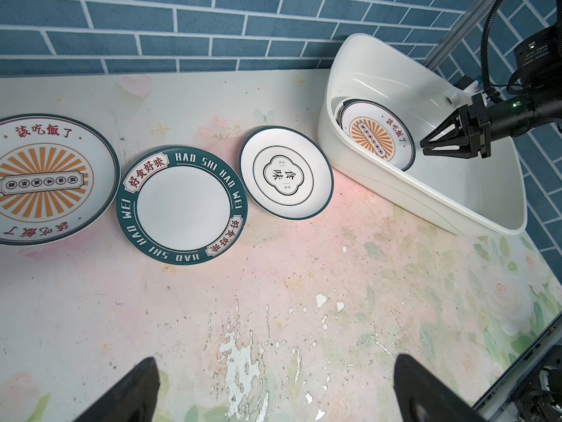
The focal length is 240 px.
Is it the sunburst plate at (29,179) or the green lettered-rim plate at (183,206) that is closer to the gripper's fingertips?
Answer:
The green lettered-rim plate
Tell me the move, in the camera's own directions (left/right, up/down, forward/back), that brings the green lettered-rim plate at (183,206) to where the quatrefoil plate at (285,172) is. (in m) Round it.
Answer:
Right: 0.16 metres; up: 0.06 metres; forward: 0.08 metres
